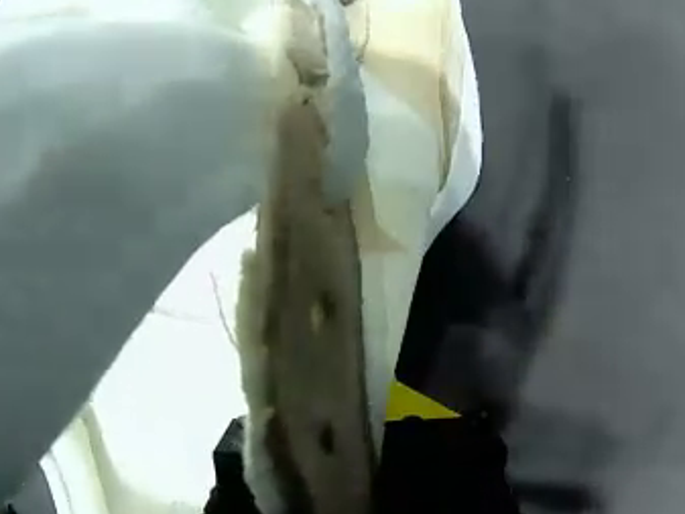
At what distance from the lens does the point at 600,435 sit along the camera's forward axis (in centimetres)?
17.4

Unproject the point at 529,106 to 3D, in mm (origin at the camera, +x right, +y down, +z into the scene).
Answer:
(77, -61, 157)

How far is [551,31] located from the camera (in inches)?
5.88

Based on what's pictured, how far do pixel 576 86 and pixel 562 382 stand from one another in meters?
0.132

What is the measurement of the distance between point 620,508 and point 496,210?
0.194m

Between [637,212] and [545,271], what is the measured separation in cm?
5.1

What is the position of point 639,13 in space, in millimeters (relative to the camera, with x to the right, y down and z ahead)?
(137, -109, 139)

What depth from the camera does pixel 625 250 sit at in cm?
15.9

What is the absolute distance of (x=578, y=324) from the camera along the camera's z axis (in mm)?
168

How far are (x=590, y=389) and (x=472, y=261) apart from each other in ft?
0.287

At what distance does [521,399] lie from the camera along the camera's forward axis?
17.7 cm

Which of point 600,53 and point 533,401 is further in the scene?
point 533,401

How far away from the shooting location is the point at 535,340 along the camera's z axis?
6.77 inches

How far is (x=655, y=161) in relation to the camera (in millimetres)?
150

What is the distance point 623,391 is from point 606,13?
17.7 cm

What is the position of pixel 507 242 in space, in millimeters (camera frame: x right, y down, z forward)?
(67, -5, 168)

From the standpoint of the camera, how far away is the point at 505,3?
0.494 feet

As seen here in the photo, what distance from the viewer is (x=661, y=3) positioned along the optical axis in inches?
5.33

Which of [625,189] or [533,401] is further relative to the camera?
[533,401]

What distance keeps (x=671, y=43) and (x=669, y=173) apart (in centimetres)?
6.4
